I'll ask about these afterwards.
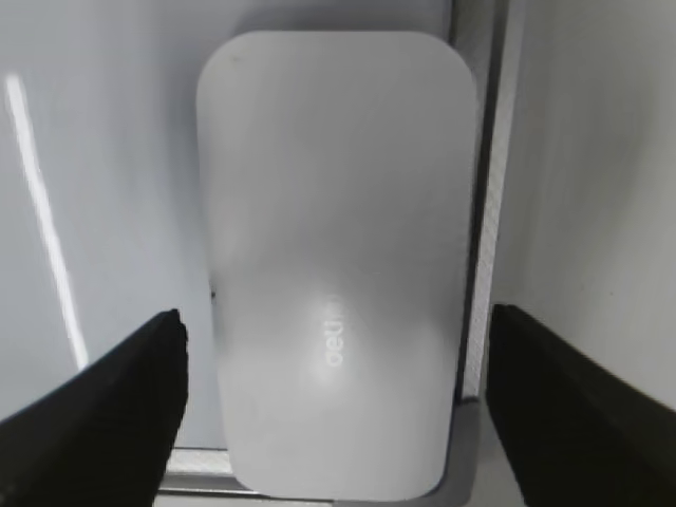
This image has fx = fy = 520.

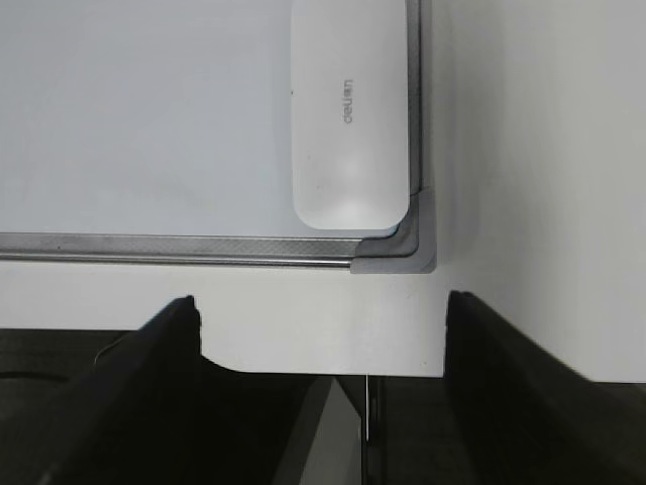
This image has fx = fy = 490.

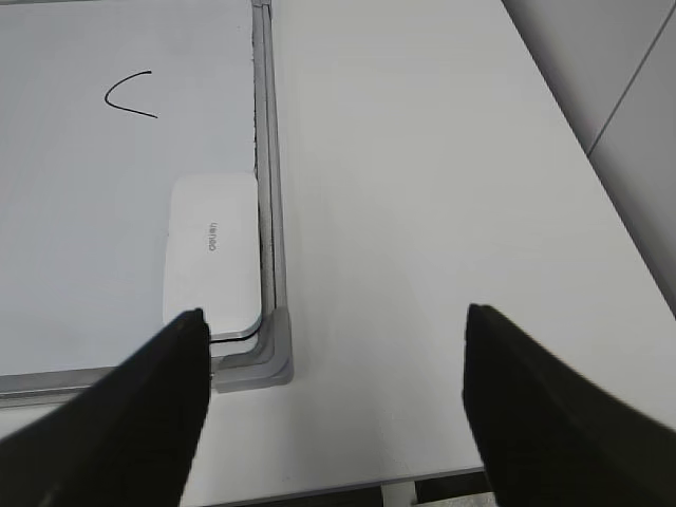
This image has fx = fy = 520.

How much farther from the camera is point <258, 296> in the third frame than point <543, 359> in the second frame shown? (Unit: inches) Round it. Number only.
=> 10
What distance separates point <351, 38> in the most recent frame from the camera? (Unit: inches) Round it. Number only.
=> 23
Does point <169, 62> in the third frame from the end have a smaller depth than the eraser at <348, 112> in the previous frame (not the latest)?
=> Yep.
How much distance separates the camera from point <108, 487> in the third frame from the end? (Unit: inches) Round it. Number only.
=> 3
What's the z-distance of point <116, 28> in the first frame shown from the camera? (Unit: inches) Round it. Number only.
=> 6
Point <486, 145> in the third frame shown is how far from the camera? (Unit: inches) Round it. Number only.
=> 19
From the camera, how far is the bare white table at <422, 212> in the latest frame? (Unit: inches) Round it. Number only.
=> 17
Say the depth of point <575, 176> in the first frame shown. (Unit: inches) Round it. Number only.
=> 7
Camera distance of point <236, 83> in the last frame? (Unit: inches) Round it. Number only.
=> 20
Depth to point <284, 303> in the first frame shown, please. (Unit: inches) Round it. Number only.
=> 5
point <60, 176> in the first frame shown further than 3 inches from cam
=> Yep.
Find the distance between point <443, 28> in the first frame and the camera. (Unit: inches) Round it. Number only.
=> 5
